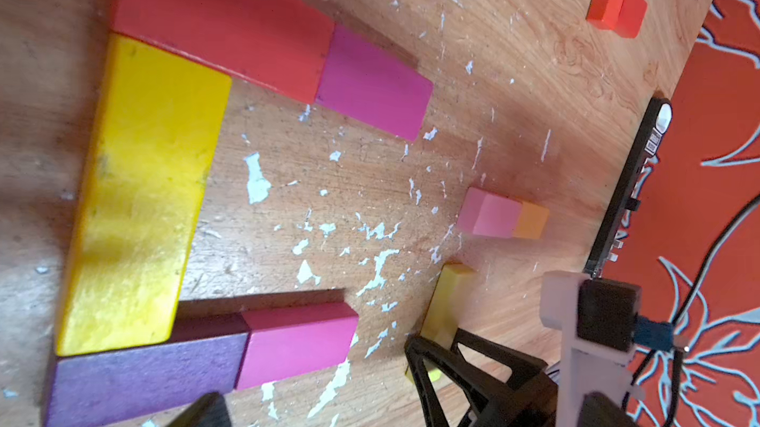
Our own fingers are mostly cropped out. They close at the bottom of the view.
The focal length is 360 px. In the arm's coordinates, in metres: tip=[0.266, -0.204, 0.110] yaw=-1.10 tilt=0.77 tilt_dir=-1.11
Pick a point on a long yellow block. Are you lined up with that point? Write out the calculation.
Long yellow block: pixel (162, 96)
Where the gripper would land if lowered vertically: (251, 258)
Gap right in the picture ≈ -0.018 m
Gap up in the picture ≈ 0.069 m
Picture right, in the arm's axes = (cos(yaw), sin(yaw)) = (cos(-1.10), sin(-1.10)) = (0.454, -0.891)
Picture up, in the arm's axes = (-sin(yaw), cos(yaw)) = (0.891, 0.454)
Move = gap right × picture right + gap up × picture up = -0.018 × (0.454, -0.891) + 0.069 × (0.891, 0.454) = (0.053, 0.047) m
Target = tip + move = (0.266, -0.204) + (0.053, 0.047) = (0.319, -0.157) m
Distance to move = √(0.053² + 0.047²) = 0.071 m
Lined up (within 0.02 m)? 0.071 ≥ 0.02, so no
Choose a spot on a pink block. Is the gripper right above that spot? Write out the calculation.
Pink block: pixel (372, 89)
Where the gripper would land if lowered vertically: (251, 258)
Gap right in the picture ≈ 0.057 m
Gap up in the picture ≈ 0.061 m
Picture right, in the arm's axes = (cos(yaw), sin(yaw)) = (cos(-1.10), sin(-1.10)) = (0.454, -0.891)
Picture up, in the arm's axes = (-sin(yaw), cos(yaw)) = (0.891, 0.454)
Move = gap right × picture right + gap up × picture up = 0.057 × (0.454, -0.891) + 0.061 × (0.891, 0.454) = (0.080, -0.023) m
Target = tip + move = (0.266, -0.204) + (0.080, -0.023) = (0.346, -0.227) m
Distance to move = √(0.080² + (-0.023)²) = 0.083 m
Lined up (within 0.02 m)? 0.083 ≥ 0.02, so no
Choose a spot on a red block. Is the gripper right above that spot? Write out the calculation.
Red block: pixel (194, 5)
Where the gripper would land if lowered vertically: (251, 258)
Gap right in the picture ≈ -0.005 m
Gap up in the picture ≈ 0.090 m
Picture right, in the arm's axes = (cos(yaw), sin(yaw)) = (cos(-1.10), sin(-1.10)) = (0.454, -0.891)
Picture up, in the arm's axes = (-sin(yaw), cos(yaw)) = (0.891, 0.454)
Move = gap right × picture right + gap up × picture up = -0.005 × (0.454, -0.891) + 0.090 × (0.891, 0.454) = (0.078, 0.045) m
Target = tip + move = (0.266, -0.204) + (0.078, 0.045) = (0.344, -0.159) m
Distance to move = √(0.078² + 0.045²) = 0.090 m
Lined up (within 0.02 m)? 0.090 ≥ 0.02, so no
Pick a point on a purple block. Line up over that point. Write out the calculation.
Purple block: pixel (109, 387)
Where the gripper would land if lowered vertically: (251, 258)
Gap right in the picture ≈ -0.056 m
Gap up in the picture ≈ -0.014 m
Picture right, in the arm's axes = (cos(yaw), sin(yaw)) = (cos(-1.10), sin(-1.10)) = (0.454, -0.891)
Picture up, in the arm's axes = (-sin(yaw), cos(yaw)) = (0.891, 0.454)
Move = gap right × picture right + gap up × picture up = -0.056 × (0.454, -0.891) + (-0.014) × (0.891, 0.454) = (-0.038, 0.044) m
Target = tip + move = (0.266, -0.204) + (-0.038, 0.044) = (0.228, -0.160) m
Distance to move = √((-0.038)² + 0.044²) = 0.058 m
Lined up to begin with (within 0.02 m)? 0.058 ≥ 0.02, so no
